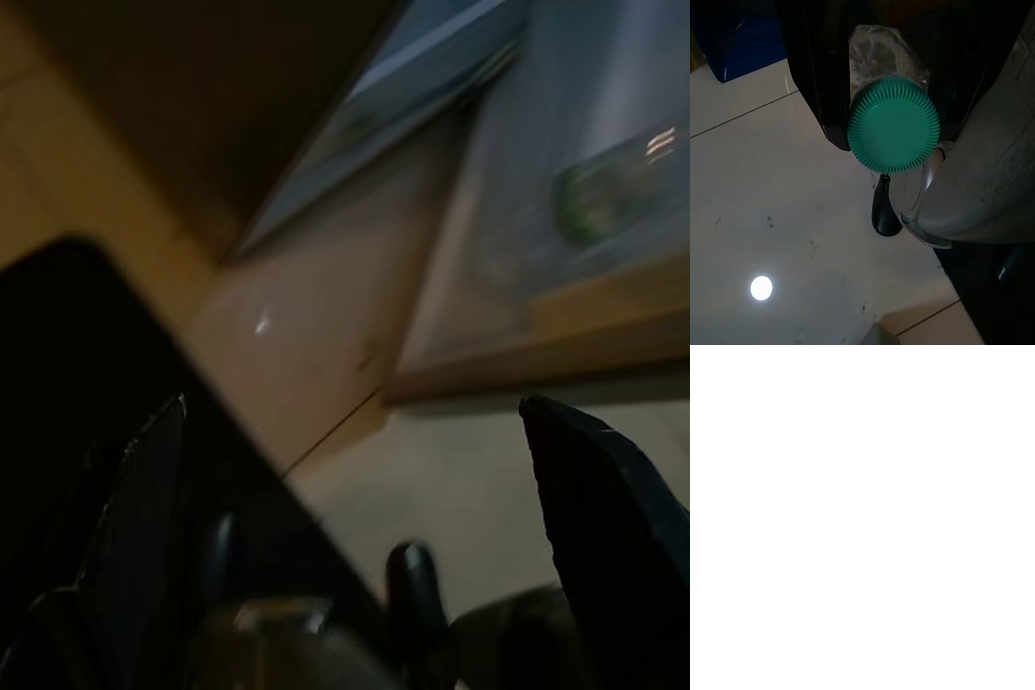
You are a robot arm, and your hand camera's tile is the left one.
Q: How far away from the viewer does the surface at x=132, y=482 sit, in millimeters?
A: Approximately 80 mm
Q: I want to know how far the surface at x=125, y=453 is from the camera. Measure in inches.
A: Approximately 3.2 in
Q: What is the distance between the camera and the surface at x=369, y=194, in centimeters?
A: Approximately 83.5 cm
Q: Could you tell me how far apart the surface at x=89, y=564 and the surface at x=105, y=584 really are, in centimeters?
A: Approximately 0.4 cm
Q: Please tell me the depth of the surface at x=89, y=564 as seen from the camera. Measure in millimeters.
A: Approximately 66 mm
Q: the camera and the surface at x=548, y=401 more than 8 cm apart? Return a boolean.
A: True
